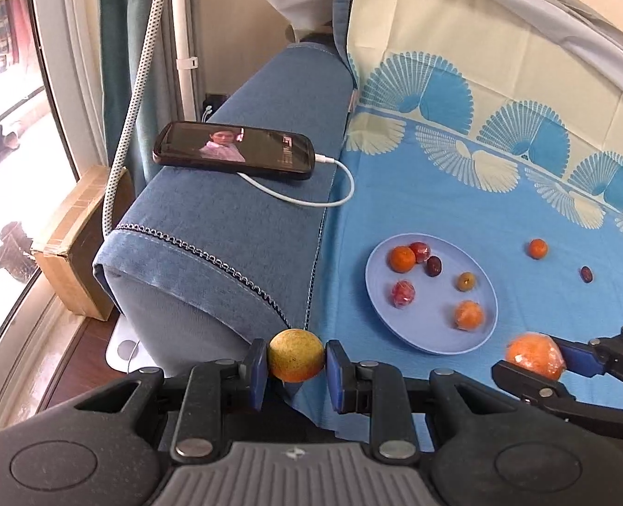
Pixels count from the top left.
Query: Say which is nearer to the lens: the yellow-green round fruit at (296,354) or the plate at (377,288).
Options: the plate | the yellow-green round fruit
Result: the yellow-green round fruit
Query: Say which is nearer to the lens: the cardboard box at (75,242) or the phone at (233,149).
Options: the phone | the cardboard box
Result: the phone
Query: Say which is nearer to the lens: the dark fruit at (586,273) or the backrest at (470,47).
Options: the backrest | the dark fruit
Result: the dark fruit
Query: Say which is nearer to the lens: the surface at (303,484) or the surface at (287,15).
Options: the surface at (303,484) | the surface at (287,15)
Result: the surface at (303,484)
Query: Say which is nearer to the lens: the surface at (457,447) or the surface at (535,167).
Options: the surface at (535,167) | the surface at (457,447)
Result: the surface at (457,447)
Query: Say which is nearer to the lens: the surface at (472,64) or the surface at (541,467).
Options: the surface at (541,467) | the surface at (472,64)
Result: the surface at (541,467)
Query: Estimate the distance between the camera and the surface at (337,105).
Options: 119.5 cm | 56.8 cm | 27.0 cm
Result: 56.8 cm
